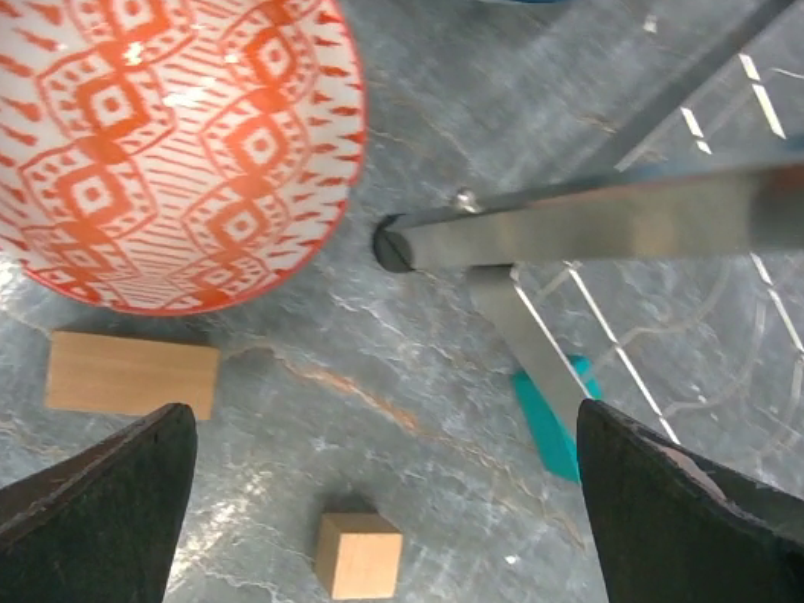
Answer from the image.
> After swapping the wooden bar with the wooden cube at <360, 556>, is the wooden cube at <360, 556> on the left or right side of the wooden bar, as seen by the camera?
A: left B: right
A
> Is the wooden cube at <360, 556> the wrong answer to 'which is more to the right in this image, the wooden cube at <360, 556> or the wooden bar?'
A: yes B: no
B
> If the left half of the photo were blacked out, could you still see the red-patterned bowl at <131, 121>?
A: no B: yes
A
